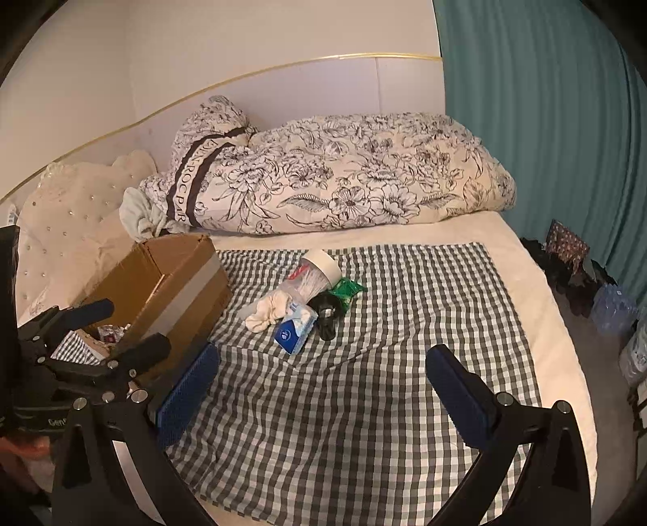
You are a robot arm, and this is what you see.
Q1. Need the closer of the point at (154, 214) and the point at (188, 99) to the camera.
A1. The point at (154, 214)

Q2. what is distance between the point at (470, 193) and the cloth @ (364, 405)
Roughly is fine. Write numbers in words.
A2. Sixty centimetres

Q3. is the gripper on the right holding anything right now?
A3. no, it's empty

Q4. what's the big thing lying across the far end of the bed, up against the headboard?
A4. it's a bundled-up blanket or piece of bedding with a dark floral print on a pale background.

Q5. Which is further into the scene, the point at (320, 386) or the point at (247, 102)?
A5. The point at (247, 102)

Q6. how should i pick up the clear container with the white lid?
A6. grip it gently around its sides so you don't squash the clear plastic or pop the lid off.

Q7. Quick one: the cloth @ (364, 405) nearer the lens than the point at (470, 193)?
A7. Yes

